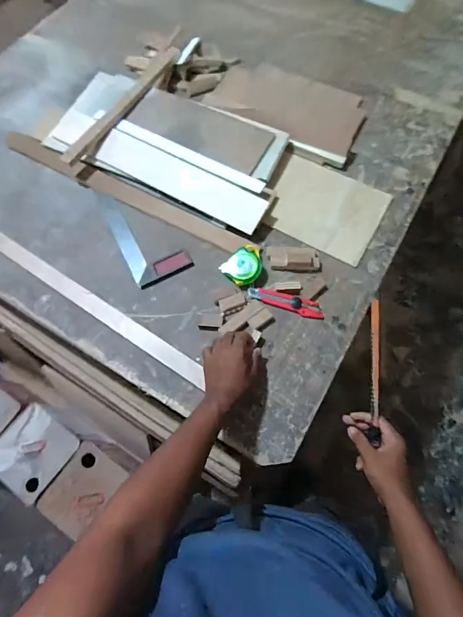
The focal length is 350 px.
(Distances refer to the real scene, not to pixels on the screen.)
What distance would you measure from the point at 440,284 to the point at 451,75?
94.4cm

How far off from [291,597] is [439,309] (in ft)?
5.396

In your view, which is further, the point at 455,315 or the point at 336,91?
the point at 455,315

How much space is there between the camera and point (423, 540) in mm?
450

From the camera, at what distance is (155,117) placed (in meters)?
0.858

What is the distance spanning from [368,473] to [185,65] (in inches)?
41.49

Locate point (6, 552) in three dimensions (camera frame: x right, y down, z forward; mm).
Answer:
(-862, 936, 1347)

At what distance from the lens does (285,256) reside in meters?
0.735

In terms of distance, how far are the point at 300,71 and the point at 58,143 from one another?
70.5cm

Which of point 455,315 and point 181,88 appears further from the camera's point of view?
point 455,315

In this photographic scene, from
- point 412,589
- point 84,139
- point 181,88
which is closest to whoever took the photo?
point 412,589

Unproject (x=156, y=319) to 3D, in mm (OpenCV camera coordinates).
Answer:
(-155, 23, 721)

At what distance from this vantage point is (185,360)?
0.681 m

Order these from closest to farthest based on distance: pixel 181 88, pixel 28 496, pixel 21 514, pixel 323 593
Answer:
1. pixel 323 593
2. pixel 181 88
3. pixel 28 496
4. pixel 21 514

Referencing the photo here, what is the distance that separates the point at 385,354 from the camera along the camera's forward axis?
1.570 meters

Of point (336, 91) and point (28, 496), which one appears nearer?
point (336, 91)

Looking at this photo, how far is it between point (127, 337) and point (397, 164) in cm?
75.5

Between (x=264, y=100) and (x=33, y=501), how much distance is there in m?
1.448

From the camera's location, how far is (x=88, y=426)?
1.336 m

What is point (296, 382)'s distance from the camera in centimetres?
66.9

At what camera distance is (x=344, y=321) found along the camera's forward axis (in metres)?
0.706

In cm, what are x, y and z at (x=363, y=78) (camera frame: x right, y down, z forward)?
(38.0, -66.6, 101.5)

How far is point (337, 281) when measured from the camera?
0.731 meters
